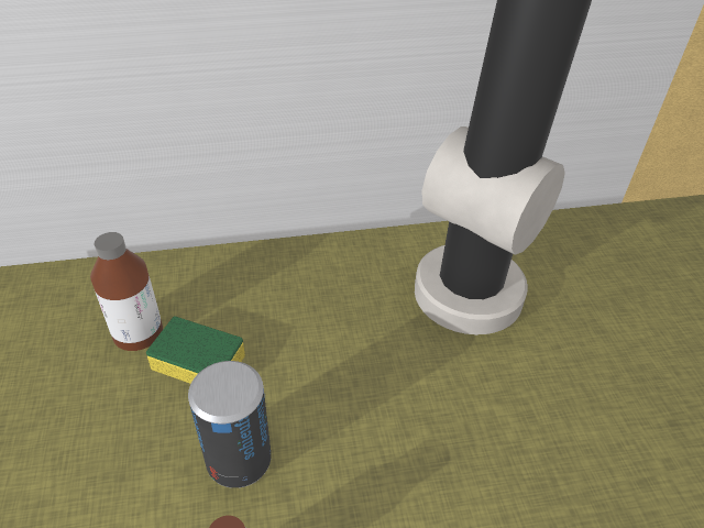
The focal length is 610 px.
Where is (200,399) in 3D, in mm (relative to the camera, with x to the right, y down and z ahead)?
(-131, 117, 523)

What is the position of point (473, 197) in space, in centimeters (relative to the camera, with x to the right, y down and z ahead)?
(12.5, -6.9, 63.9)

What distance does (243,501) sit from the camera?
585 mm

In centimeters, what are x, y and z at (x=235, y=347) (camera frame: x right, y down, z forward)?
(-13.0, 9.3, 68.0)

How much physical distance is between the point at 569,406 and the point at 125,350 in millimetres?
506

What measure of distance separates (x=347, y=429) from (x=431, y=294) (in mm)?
198

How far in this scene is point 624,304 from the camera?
0.793m

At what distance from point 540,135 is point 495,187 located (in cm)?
6.5

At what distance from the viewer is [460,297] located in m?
0.744

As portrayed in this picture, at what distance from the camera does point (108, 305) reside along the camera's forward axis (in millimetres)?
659

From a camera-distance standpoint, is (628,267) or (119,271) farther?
(628,267)

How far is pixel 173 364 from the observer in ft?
2.181

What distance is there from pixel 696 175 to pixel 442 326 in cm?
128.9

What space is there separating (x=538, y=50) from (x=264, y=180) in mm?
567

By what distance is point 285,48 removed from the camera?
870 mm

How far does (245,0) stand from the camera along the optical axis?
0.814 metres

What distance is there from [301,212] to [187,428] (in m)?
0.518

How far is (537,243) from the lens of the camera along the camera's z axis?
874 millimetres

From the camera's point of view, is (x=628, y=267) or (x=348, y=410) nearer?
(x=348, y=410)

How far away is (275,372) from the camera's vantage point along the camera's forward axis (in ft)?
2.285
